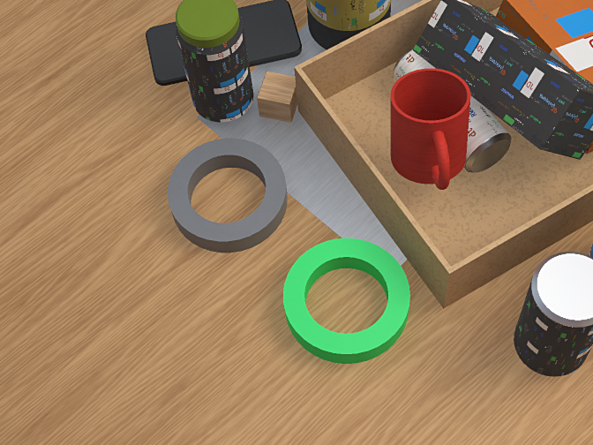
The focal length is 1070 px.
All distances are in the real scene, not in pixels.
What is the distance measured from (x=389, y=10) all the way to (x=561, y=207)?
0.30 metres

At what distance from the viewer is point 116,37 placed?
115.0cm

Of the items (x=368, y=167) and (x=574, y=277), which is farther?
(x=368, y=167)

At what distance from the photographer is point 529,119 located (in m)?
0.95

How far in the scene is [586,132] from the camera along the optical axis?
0.96 meters

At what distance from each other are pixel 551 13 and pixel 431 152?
211 millimetres

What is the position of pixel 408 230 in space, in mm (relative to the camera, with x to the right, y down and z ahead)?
(100, 7, 958)

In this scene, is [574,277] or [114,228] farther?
[114,228]

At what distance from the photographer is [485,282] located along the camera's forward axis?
3.233ft

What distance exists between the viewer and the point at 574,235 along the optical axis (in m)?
1.01

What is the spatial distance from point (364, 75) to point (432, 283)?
0.25 meters

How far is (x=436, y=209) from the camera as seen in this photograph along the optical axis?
1026 millimetres

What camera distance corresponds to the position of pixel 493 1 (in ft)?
3.68

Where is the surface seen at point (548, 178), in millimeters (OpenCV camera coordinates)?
(244, -42, 1036)

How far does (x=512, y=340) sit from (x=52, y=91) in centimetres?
53.7

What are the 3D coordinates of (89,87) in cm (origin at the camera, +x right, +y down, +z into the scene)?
(-21.8, -14.2, 112.1)

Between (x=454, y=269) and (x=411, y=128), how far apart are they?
0.13 metres

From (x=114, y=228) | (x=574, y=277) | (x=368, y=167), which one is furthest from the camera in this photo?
(x=114, y=228)

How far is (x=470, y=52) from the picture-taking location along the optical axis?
39.34 inches

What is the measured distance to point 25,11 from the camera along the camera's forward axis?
117.5cm

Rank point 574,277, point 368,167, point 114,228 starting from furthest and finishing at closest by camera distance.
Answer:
point 114,228, point 368,167, point 574,277

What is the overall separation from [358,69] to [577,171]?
0.24 m

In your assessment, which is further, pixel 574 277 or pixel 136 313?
pixel 136 313
